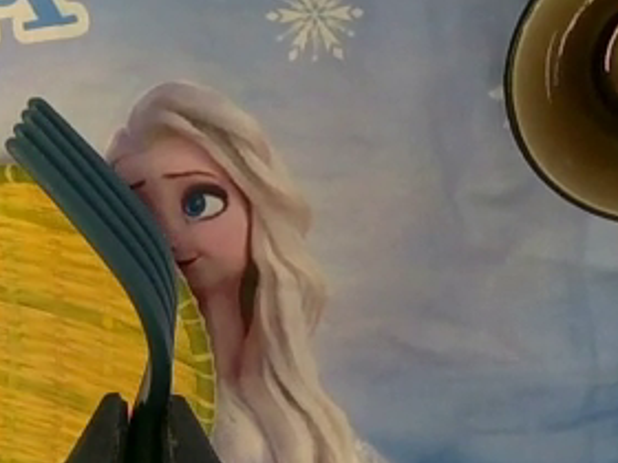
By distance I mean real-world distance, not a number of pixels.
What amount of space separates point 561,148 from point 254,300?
15.1cm

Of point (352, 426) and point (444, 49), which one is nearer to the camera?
point (444, 49)

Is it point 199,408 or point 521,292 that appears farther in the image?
point 199,408

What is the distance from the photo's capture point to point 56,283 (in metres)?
0.380

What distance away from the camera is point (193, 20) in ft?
1.089

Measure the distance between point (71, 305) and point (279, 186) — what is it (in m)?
0.117

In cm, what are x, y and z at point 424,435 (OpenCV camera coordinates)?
(4.2, 7.7, 32.9)

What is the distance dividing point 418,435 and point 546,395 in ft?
0.162

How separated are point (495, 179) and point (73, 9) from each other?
17.7 cm

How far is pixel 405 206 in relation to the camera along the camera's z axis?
0.315 metres

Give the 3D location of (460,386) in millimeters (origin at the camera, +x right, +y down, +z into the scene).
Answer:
(53, 56, 318)

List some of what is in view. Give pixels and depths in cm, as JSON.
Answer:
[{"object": "cloth", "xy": [444, 349], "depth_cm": 31.7}, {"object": "dark blue fork", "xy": [109, 206], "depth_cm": 11.8}]

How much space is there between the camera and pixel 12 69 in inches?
14.28

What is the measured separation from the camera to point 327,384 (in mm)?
339

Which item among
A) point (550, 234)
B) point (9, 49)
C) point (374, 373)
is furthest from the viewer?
point (9, 49)

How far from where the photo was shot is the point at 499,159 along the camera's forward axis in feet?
0.974

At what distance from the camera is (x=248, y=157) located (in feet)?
1.105

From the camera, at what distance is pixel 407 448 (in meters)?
0.335
